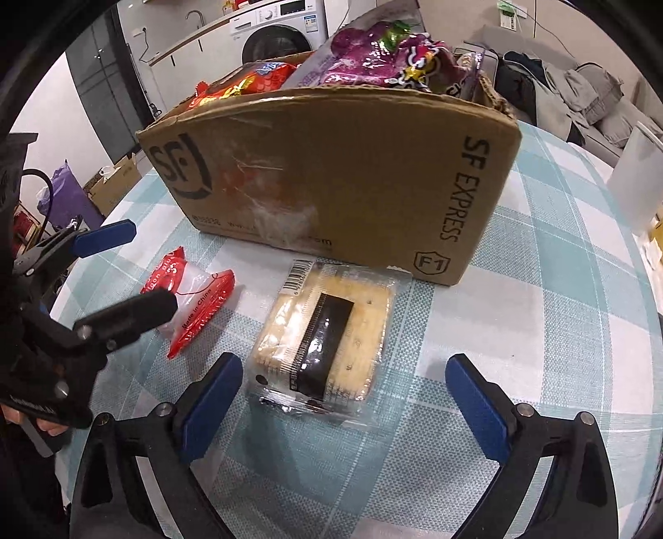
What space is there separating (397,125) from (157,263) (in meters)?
0.22

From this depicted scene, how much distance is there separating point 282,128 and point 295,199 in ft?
0.13

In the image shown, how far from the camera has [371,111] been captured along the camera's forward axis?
7.0cm

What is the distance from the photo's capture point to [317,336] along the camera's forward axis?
112 millimetres

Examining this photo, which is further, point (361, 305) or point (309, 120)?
point (361, 305)

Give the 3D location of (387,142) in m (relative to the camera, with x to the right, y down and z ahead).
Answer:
(0.016, -0.051, 0.079)

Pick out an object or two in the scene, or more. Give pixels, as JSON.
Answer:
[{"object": "white bag", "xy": [638, 178]}]

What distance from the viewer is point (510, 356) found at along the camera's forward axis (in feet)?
0.39

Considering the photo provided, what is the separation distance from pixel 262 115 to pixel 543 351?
0.637 ft

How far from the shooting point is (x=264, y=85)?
11.3 centimetres

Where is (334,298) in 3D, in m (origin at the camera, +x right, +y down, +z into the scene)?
(-0.004, 0.005, 0.122)

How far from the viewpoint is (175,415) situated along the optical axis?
62mm

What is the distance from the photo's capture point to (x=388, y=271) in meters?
0.15

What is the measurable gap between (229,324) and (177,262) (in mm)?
55

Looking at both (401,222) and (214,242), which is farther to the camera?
(214,242)

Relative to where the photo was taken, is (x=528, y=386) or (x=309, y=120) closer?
(x=309, y=120)

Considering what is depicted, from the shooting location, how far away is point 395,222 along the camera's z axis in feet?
0.37

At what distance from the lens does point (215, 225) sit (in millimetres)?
169
